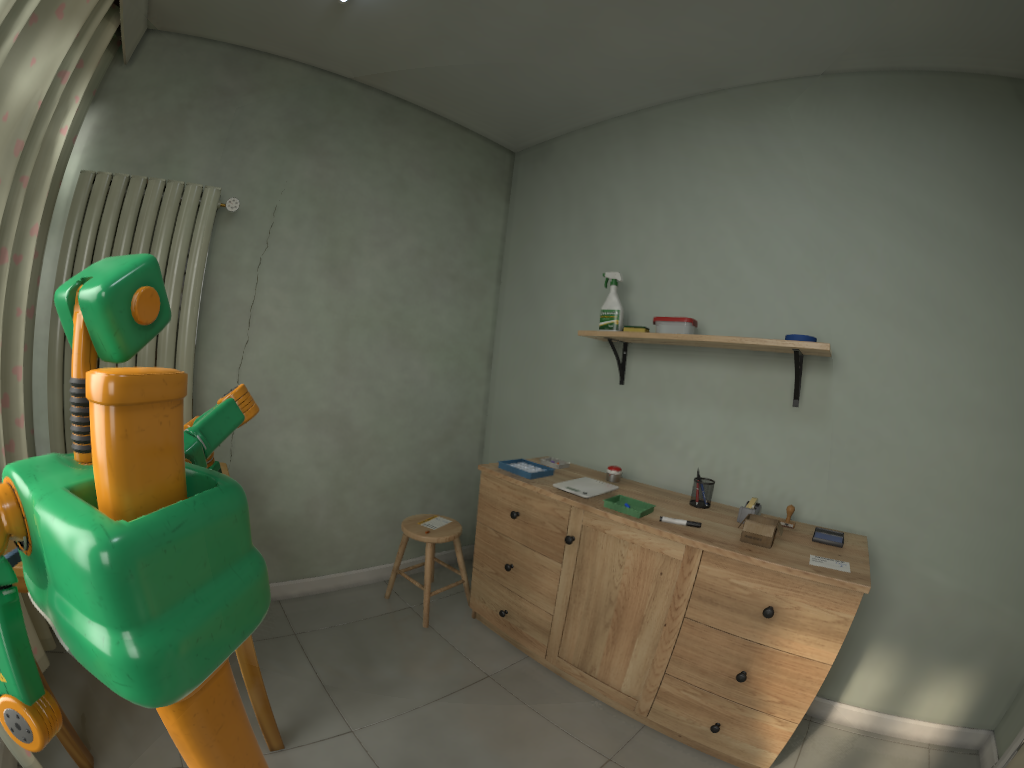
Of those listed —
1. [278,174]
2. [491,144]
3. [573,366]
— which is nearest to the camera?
[278,174]

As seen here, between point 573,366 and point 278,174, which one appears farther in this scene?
point 573,366

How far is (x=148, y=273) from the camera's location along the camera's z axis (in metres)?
0.350

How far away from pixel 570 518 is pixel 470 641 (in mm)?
814

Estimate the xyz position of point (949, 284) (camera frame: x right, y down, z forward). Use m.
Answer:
(1.455, -0.331, 0.762)

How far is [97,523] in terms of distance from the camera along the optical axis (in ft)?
0.686

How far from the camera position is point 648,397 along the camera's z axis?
1.656 meters

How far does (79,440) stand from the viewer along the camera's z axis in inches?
11.56

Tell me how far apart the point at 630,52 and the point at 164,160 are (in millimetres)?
1972

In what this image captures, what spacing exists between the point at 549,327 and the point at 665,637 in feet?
4.994

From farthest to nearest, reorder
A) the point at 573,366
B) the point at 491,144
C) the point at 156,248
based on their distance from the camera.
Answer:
the point at 491,144 → the point at 573,366 → the point at 156,248

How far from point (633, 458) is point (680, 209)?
3.615ft

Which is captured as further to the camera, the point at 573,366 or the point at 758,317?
the point at 573,366

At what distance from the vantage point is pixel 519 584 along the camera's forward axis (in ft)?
4.990

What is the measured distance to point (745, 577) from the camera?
90.4cm

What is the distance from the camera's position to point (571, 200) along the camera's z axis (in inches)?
78.40

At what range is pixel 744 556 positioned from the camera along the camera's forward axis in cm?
90.6

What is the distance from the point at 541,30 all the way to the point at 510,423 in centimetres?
194.8

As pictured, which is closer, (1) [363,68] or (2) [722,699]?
(2) [722,699]

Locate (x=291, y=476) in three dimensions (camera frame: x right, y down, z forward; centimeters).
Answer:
(-99.6, 41.8, 162.9)

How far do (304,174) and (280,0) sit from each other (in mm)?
825

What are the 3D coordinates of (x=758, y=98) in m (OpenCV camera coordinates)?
(1.061, -1.229, 1.228)

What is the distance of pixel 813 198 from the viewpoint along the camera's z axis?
112.5 cm
